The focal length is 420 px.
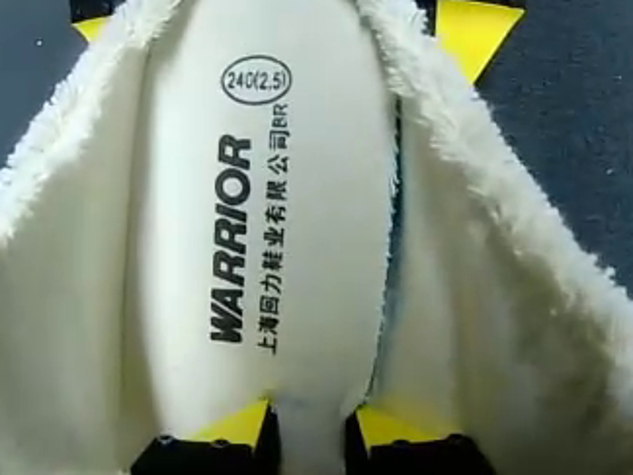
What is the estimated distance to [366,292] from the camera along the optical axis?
0.303 feet

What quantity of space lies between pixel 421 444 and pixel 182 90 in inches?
3.75

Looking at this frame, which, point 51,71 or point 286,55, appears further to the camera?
point 51,71

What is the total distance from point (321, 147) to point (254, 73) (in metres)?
0.02

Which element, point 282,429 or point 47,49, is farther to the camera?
point 47,49

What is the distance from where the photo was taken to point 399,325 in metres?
0.09

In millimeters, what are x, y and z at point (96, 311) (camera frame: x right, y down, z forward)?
(-51, 17, 85)

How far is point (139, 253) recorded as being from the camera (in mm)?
98

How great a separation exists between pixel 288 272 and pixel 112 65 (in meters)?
0.06

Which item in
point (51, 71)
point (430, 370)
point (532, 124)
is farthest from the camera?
point (51, 71)

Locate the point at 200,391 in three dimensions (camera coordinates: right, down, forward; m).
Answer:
(-0.030, 0.039, 0.097)

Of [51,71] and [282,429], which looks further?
[51,71]

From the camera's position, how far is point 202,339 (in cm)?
9.9

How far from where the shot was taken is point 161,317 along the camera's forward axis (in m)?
0.10

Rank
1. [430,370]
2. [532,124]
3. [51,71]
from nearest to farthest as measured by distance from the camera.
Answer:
[430,370] < [532,124] < [51,71]

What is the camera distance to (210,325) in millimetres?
98

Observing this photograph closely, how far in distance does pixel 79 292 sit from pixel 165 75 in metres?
0.05

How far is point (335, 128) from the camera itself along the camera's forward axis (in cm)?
8.8

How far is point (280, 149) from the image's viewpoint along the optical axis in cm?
9.1

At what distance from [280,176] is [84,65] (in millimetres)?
50

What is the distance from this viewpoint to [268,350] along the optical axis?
0.10 metres

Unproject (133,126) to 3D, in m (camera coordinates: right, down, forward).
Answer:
(-0.044, -0.027, 0.090)

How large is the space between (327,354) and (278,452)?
1.11 inches
